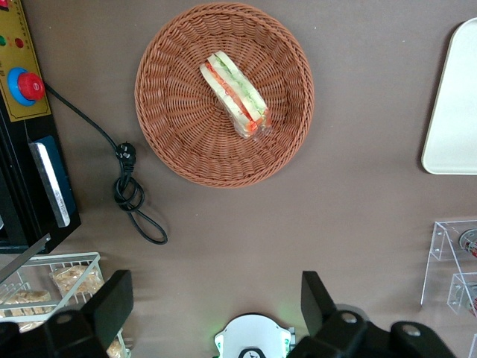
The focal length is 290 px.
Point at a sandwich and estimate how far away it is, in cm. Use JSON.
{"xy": [235, 92], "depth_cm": 42.9}
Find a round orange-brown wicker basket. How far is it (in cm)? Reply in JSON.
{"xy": [179, 149], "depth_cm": 53.0}
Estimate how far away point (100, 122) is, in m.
0.540
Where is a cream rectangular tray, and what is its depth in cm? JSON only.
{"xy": [455, 112], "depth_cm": 51.5}
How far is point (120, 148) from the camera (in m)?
0.533
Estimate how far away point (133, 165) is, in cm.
56.8
